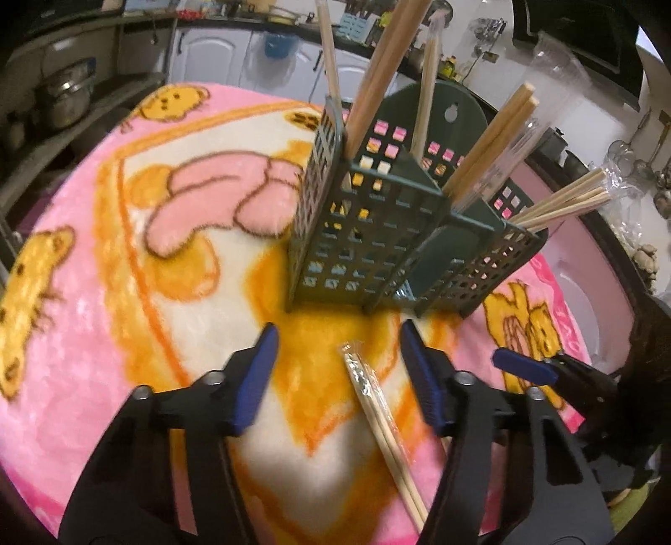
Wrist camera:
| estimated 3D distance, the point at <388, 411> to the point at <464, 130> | 8.1 inches |
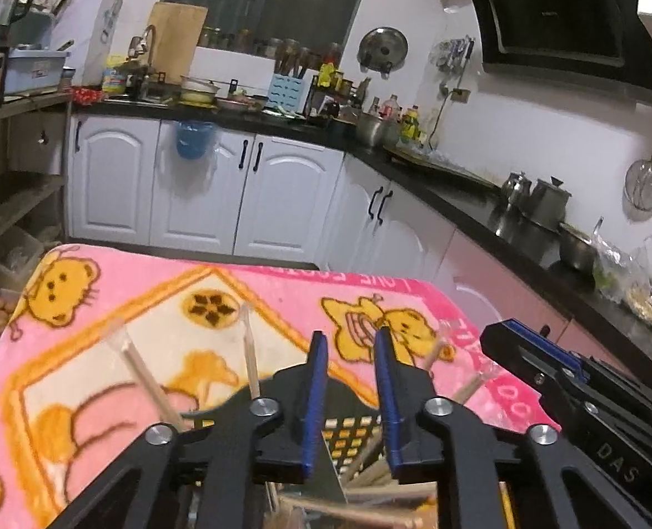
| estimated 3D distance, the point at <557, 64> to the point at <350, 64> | 47.2 inches |
